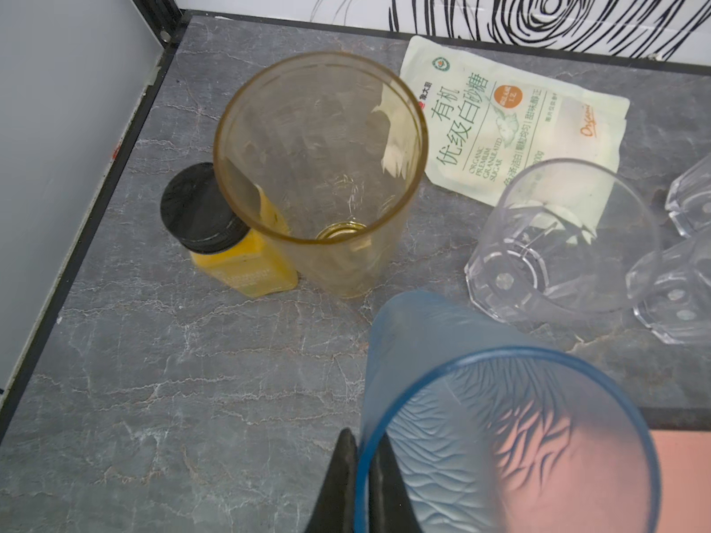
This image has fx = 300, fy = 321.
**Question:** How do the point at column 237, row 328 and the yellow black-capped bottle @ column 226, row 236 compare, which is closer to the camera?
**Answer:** The yellow black-capped bottle @ column 226, row 236.

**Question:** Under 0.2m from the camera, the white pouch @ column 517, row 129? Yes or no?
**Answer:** No.

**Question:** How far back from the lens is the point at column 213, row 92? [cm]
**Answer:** Around 31.1cm.

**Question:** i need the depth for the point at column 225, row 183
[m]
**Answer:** Around 0.114m.

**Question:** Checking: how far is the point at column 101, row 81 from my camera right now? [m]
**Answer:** Around 0.329m.

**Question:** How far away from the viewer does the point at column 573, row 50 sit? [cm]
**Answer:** Around 33.0cm.

